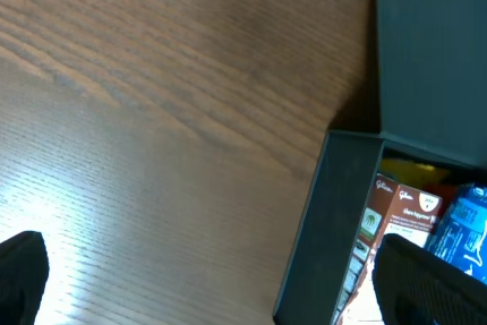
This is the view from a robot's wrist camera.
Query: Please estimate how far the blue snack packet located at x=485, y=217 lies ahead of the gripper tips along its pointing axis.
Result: 13.6 cm
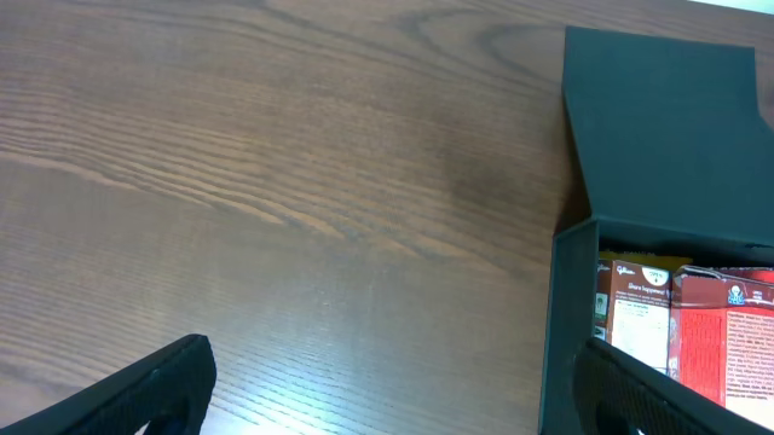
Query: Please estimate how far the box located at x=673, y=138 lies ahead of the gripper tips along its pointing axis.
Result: 28.9 cm
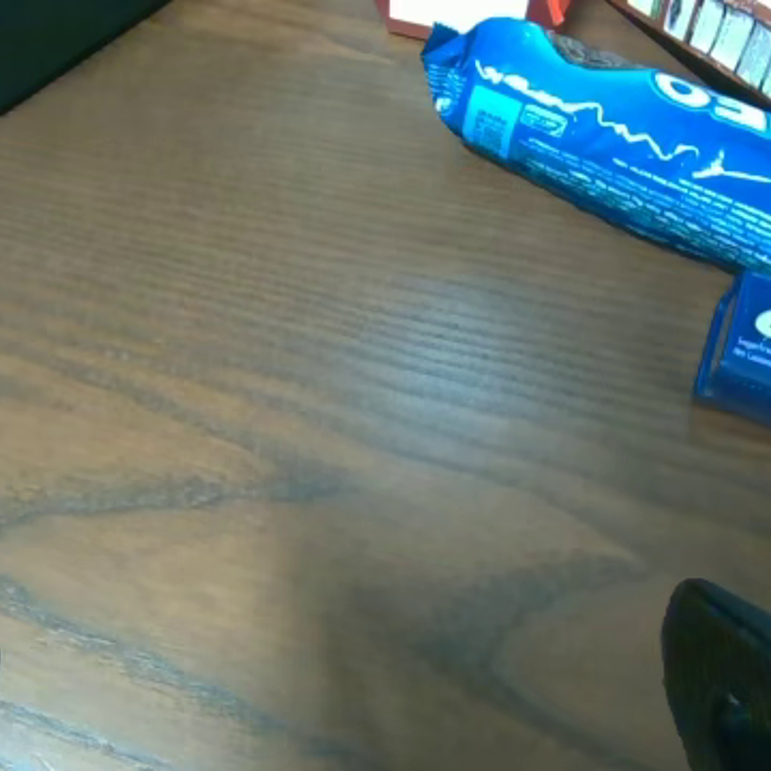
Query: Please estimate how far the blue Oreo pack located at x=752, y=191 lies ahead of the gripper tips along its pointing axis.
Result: 13.0 cm
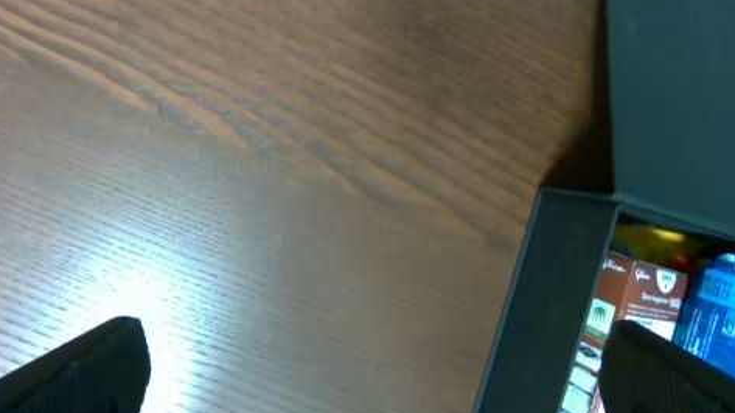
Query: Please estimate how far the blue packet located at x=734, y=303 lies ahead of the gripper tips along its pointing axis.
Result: 13.8 cm
